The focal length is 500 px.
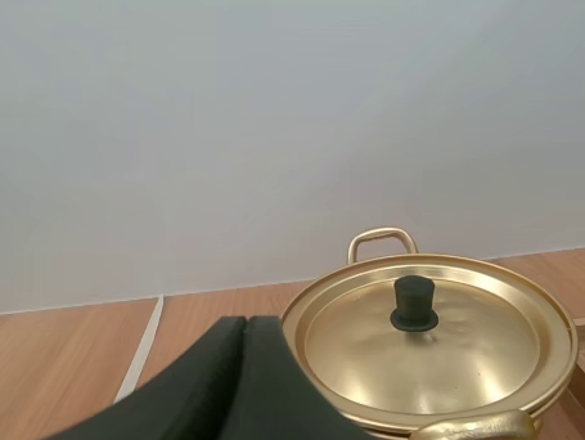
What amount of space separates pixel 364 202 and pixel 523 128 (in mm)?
162

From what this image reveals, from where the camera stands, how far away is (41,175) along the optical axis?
0.472 m

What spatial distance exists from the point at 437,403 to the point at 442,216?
28.0 cm

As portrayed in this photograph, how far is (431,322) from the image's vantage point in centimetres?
28.4

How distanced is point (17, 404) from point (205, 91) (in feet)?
0.969

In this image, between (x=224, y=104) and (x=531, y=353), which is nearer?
(x=531, y=353)

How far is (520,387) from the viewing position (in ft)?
0.768

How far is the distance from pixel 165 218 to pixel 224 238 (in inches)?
2.37

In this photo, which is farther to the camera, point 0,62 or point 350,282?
point 0,62

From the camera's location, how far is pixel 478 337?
27.3 cm

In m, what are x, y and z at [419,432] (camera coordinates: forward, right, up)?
(0.201, 0.052, -0.087)

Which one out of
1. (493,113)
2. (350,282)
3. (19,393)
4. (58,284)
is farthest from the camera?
(58,284)

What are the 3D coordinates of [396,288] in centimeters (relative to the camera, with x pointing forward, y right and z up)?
(28.5, 6.0, -4.0)

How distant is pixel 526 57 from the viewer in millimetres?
431

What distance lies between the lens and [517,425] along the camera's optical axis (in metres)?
0.192

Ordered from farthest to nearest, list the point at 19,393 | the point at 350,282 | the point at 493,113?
the point at 493,113, the point at 19,393, the point at 350,282

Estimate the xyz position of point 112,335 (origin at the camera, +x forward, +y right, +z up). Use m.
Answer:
(0.466, -0.167, -0.107)

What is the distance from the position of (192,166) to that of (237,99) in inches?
2.99

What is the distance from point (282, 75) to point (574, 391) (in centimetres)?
32.9

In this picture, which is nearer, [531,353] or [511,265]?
[531,353]

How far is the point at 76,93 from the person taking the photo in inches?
17.43

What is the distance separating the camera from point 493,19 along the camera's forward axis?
0.419 m

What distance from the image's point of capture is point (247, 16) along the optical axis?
417 millimetres
